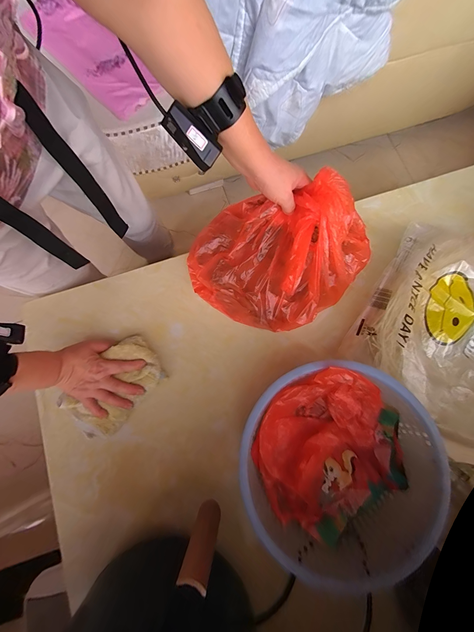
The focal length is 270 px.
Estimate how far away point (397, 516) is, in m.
0.360
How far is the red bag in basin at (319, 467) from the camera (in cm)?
41.0
